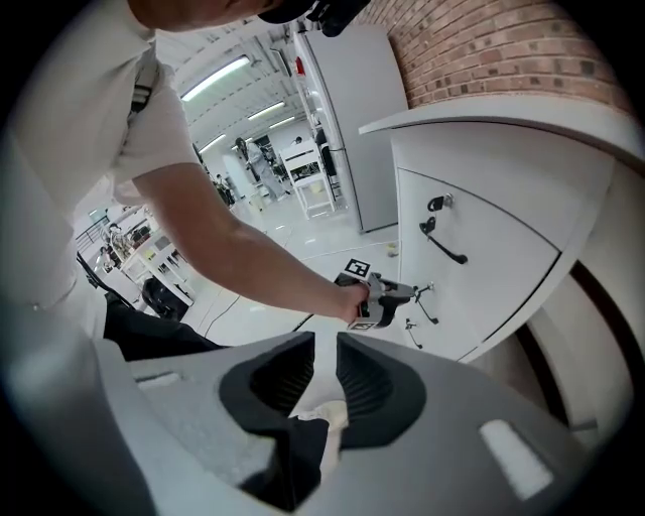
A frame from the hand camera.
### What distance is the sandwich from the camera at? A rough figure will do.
No sandwich in this image

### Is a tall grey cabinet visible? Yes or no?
Yes

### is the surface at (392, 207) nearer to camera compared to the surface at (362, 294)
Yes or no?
No

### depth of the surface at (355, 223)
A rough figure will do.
Roughly 123 cm

